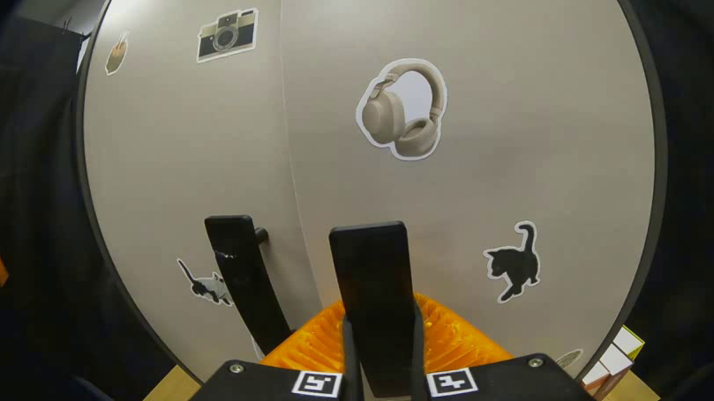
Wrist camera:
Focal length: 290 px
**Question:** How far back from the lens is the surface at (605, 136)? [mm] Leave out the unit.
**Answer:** 108

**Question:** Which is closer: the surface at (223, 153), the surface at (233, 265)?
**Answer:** surface at (233, 265)

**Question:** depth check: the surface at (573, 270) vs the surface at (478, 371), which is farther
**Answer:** surface at (573, 270)

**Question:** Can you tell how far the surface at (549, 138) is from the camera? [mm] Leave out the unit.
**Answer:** 117

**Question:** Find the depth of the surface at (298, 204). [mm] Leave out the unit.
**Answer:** 149

